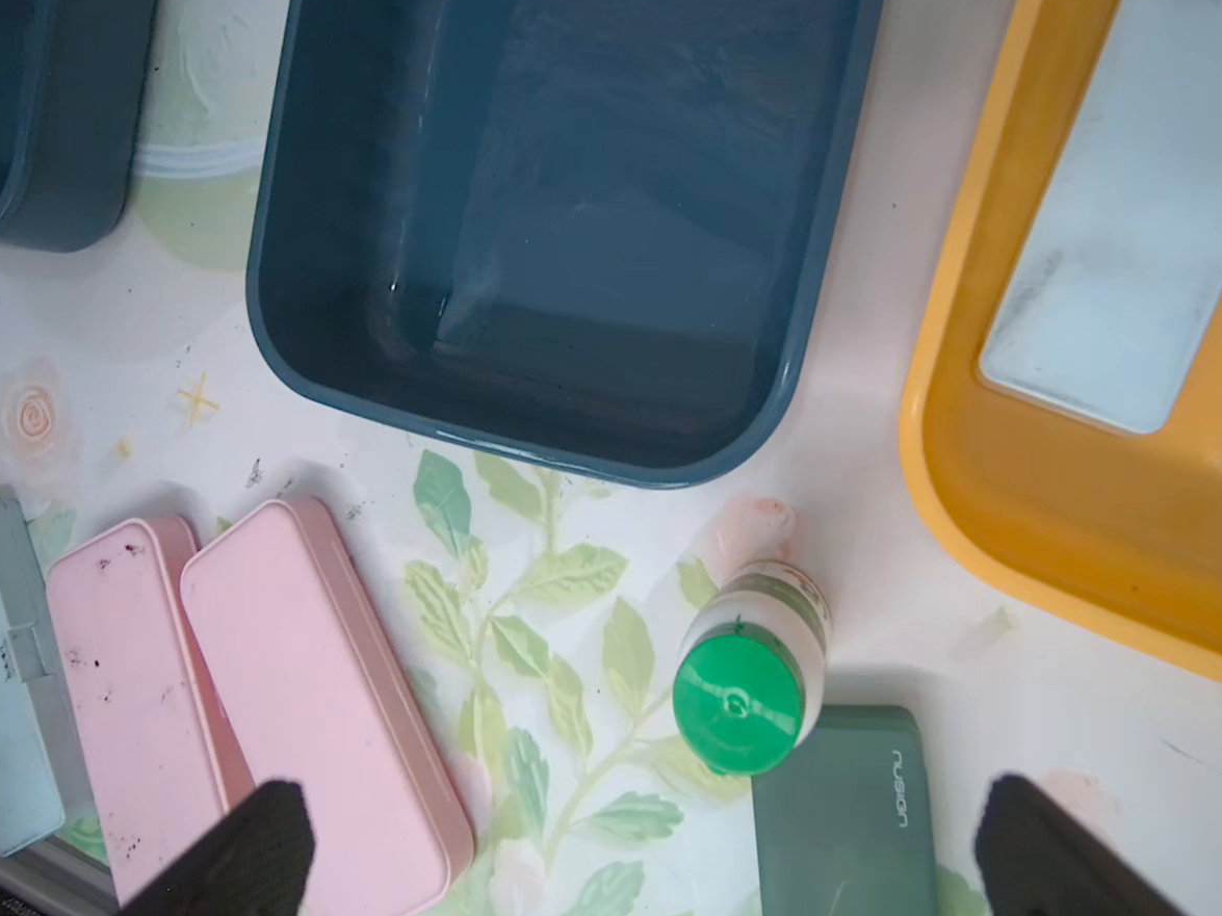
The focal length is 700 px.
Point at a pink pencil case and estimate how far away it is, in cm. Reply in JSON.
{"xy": [280, 612], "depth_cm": 35.6}
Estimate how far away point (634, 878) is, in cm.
32.9
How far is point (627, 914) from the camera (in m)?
0.33
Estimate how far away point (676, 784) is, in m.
0.32
